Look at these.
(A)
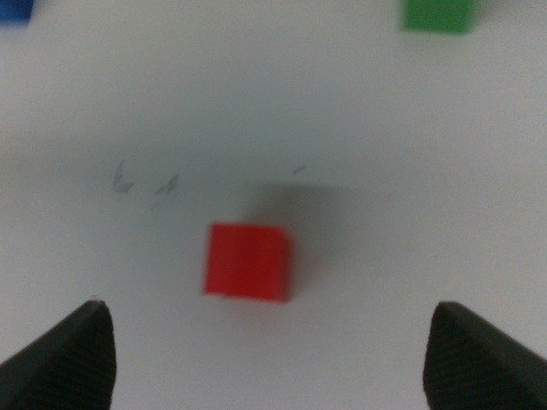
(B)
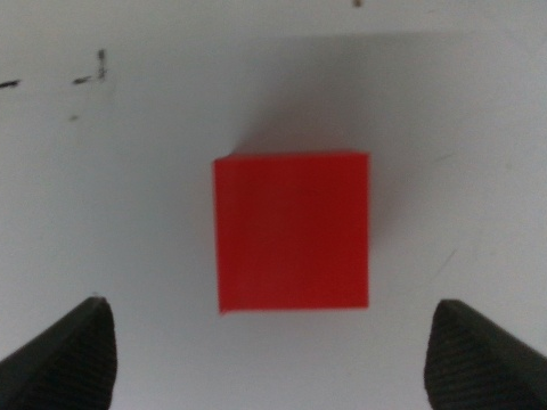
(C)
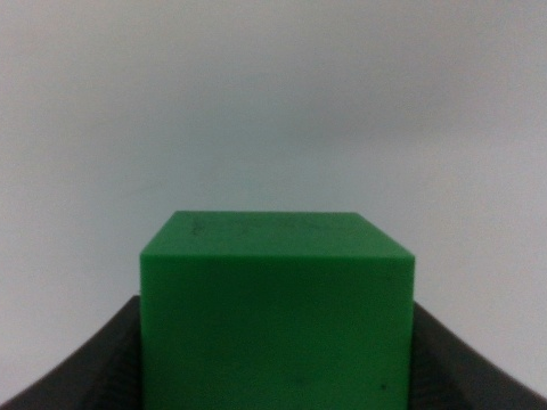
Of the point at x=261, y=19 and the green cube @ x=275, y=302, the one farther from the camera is the point at x=261, y=19.
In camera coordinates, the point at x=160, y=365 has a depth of 9.7 centimetres.
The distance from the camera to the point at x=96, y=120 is 19.1 centimetres.
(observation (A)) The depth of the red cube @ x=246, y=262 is 33.3 centimetres.
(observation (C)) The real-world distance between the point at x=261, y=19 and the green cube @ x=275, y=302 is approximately 12.8 centimetres.
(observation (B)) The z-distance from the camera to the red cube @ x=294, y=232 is 16.8 centimetres.
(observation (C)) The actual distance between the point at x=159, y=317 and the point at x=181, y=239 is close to 2.4 centimetres.
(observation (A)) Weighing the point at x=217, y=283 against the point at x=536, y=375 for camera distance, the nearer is the point at x=536, y=375.
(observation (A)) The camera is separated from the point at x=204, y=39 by 44.6 centimetres.
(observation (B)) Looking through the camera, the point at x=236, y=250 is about 16.9 centimetres away.
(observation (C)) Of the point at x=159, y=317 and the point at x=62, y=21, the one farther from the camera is the point at x=62, y=21.
